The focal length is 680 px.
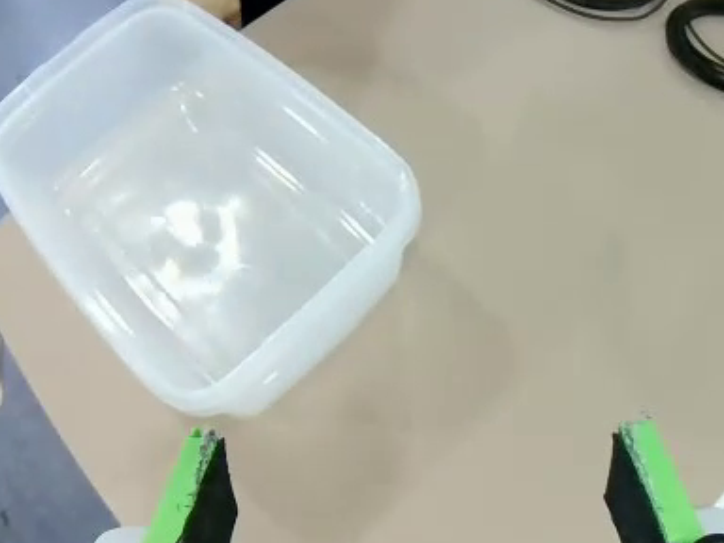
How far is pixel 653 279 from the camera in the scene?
492 mm

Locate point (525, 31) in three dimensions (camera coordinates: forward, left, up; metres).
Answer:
(0.614, -0.153, 0.231)

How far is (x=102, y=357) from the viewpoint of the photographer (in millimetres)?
520

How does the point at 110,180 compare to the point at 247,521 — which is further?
the point at 110,180

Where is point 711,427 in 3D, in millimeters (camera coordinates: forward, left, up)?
(438, -249, -113)

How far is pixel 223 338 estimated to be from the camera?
505 millimetres

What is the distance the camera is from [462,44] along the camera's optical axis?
61.5 cm

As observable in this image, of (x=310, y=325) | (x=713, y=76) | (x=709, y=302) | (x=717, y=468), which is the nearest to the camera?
(x=310, y=325)

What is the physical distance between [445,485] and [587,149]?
30.0cm

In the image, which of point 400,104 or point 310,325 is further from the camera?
point 400,104

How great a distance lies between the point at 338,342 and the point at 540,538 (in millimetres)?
201

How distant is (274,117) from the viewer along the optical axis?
1.695 feet

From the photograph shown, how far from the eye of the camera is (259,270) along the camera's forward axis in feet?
1.728

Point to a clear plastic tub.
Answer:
(312, 349)

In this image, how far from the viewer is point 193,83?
0.600m

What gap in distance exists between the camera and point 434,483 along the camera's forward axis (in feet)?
1.476

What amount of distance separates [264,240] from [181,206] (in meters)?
0.083

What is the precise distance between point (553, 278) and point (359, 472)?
0.669ft

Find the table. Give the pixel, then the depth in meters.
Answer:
(574,238), 0.515 meters
